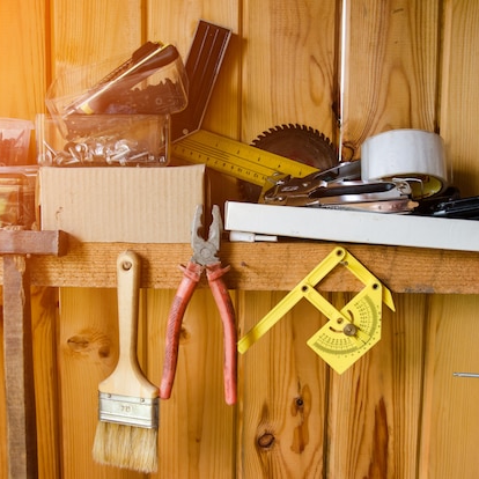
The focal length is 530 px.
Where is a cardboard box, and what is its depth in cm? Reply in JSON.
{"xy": [122, 203], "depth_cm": 59.0}
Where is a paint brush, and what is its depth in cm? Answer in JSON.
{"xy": [127, 388], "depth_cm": 60.4}
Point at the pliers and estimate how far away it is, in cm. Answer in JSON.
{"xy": [185, 295], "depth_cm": 57.2}
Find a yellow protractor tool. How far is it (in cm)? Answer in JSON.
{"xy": [340, 323], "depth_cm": 60.0}
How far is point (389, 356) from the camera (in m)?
0.733
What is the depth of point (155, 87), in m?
0.627
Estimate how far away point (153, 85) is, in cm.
63.4
